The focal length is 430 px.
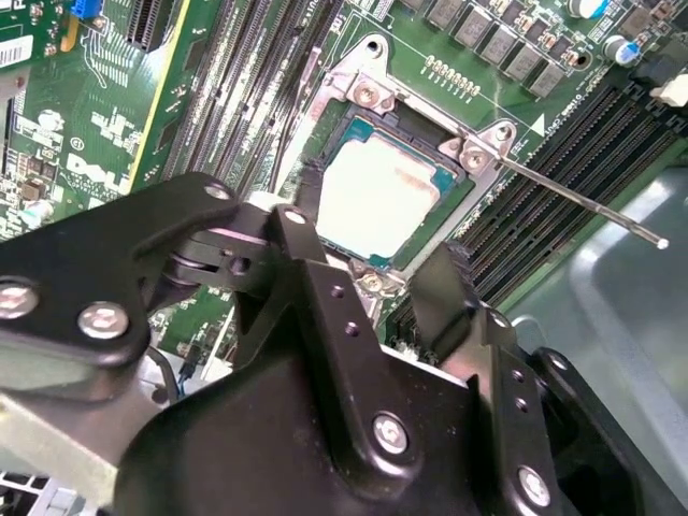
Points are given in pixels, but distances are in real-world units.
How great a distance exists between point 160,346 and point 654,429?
0.222m

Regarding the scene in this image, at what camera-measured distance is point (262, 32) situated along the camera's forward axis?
13.8 centimetres

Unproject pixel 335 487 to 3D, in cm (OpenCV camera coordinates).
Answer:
(-0.1, 3.2, 5.8)

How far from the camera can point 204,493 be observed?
1.95 inches

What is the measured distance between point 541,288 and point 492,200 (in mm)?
53

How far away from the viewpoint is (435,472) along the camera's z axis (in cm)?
6.8

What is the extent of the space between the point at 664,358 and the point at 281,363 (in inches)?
5.19

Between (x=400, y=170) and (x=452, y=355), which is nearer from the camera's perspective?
(x=452, y=355)

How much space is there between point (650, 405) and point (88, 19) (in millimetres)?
221

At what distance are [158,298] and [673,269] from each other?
0.542ft

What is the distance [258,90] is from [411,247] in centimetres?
8.9

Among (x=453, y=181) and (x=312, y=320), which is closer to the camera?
(x=312, y=320)

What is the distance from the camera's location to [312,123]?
155 mm

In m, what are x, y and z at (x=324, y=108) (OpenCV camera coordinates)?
(-0.006, -0.053, 0.152)

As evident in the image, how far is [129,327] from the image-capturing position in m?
0.062

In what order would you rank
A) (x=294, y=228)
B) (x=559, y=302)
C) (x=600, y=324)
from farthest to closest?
(x=559, y=302)
(x=600, y=324)
(x=294, y=228)

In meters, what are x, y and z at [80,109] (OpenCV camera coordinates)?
(-0.098, -0.055, 0.158)

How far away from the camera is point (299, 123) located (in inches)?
6.12

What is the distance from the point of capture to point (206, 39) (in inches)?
5.32

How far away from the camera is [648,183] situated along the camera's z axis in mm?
167

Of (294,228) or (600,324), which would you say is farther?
(600,324)

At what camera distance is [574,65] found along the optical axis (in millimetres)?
141

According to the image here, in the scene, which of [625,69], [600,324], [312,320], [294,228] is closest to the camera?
[312,320]
